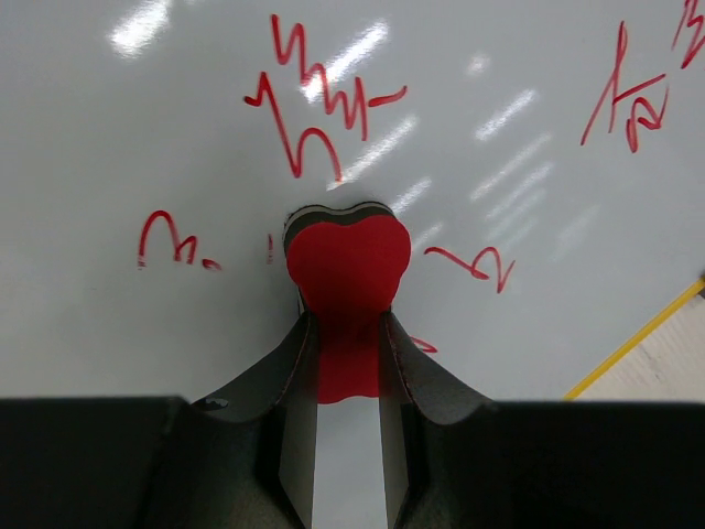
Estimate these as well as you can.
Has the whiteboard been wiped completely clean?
No, marks remain on it
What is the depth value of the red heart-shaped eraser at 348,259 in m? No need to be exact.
0.13 m
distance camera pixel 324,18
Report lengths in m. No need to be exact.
0.12 m
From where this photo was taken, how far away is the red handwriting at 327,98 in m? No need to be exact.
0.13 m
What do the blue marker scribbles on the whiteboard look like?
The marker scribbles are red, not blue, and look like wavy, jagged lines.
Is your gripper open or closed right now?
Closed on an object
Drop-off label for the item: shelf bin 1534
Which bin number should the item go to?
Bin 1534
